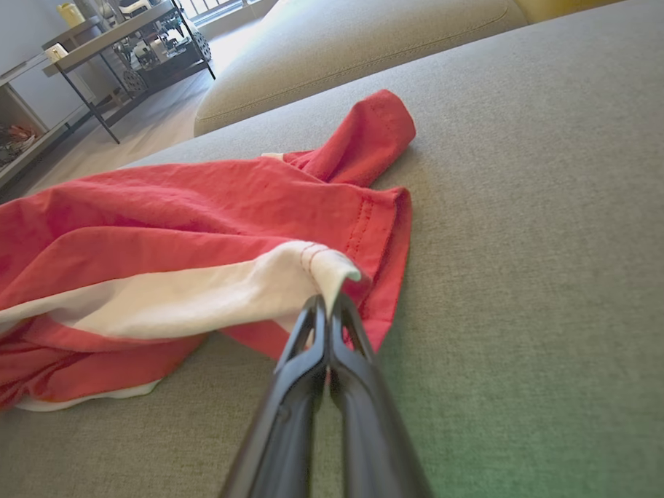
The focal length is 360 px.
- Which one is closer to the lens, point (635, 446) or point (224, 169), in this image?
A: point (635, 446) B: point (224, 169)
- A
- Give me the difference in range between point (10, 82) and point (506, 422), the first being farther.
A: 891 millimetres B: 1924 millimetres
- B
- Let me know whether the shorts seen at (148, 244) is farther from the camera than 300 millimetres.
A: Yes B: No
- B
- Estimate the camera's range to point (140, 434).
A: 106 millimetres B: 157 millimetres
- B
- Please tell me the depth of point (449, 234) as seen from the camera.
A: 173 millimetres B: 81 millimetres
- A
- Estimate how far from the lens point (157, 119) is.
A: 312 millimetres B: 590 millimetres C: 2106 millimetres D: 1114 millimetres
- C
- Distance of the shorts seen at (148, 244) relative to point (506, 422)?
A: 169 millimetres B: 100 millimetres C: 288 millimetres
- A
